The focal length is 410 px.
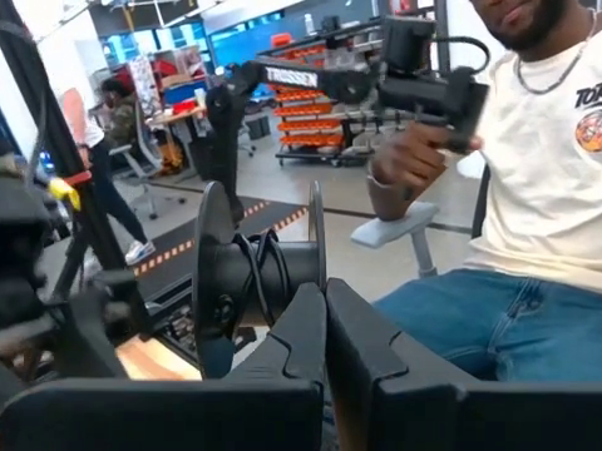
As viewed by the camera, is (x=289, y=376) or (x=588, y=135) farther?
(x=588, y=135)

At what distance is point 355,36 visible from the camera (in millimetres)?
3534

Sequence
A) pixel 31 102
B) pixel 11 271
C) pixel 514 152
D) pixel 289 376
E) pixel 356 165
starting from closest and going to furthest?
pixel 289 376 < pixel 11 271 < pixel 31 102 < pixel 514 152 < pixel 356 165

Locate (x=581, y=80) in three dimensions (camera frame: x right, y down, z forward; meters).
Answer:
(0.463, -0.240, 0.684)

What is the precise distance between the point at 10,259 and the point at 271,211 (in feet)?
10.57

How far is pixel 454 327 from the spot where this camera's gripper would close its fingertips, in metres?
0.73

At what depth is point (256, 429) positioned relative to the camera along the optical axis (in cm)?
3.5

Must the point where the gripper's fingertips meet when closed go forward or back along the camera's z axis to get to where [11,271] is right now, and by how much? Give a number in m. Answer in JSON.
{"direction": "forward", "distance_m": 0.124}

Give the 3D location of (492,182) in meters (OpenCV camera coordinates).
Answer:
(0.413, -0.094, 0.892)

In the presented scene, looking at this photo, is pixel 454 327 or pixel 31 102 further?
pixel 454 327

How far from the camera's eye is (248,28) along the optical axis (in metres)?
5.13

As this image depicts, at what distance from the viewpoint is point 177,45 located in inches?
203.46

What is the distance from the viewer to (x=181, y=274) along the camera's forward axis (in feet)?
8.58

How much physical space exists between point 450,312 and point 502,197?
274 millimetres

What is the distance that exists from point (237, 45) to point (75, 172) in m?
5.11

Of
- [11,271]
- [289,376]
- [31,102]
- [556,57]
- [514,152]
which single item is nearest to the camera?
[289,376]

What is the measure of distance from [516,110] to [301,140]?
3617 mm

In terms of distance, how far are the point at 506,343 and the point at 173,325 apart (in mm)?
636

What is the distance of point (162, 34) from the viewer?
509.9 cm

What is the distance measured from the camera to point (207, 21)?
5254mm

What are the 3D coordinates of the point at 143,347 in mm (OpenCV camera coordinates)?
(-298, 231, 755)

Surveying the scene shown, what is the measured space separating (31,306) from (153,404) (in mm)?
261

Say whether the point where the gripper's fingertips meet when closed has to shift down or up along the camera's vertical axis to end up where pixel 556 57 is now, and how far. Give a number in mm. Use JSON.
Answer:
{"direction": "up", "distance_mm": 305}

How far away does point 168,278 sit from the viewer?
261.1 centimetres

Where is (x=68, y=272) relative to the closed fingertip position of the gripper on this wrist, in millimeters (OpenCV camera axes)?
(-413, 62, 583)

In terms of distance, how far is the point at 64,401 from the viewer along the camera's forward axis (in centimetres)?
3.4

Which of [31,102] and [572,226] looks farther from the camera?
[572,226]
